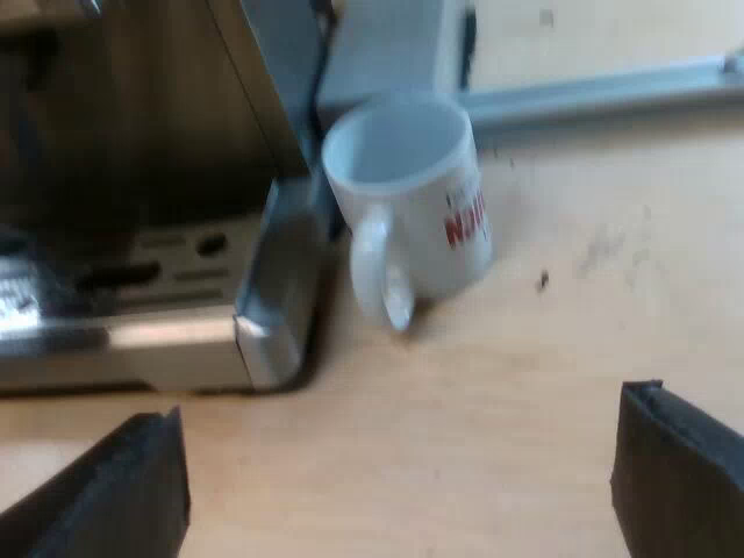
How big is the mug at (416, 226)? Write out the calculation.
True size: about 11.3 cm
Endpoints: (386, 99), (434, 298)
Apparent size = sqrt((434 - 386)^2 + (298 - 99)^2) = 205 px
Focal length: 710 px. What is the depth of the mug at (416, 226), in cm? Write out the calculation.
Distance = focal length * true size / apparent size = 710 * 11.3 / 205 = 39.1 cm
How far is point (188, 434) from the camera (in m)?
0.39
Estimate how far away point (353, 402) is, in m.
0.38
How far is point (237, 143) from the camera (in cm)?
42.4
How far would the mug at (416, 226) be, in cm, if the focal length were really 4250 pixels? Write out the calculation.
Distance = focal length * true size / apparent size = 4250 * 11.3 / 205 = 234.3 cm
